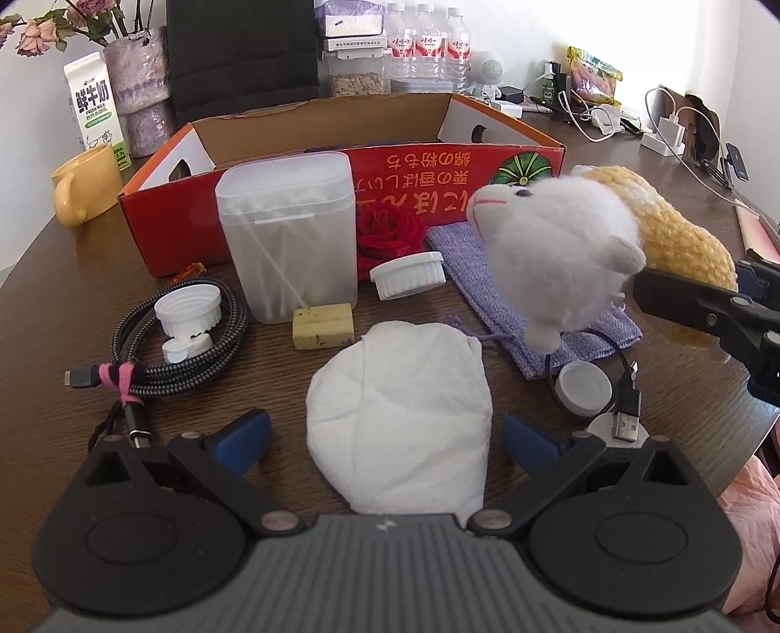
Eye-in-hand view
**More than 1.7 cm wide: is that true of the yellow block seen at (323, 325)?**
Yes

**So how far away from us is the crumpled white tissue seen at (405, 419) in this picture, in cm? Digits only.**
13.8

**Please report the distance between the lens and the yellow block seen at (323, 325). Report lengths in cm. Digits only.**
18.2

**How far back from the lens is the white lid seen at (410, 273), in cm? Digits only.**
18.0

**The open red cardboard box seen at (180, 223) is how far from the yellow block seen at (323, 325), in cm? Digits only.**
12.6

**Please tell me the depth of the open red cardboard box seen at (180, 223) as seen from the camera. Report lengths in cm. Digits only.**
20.6

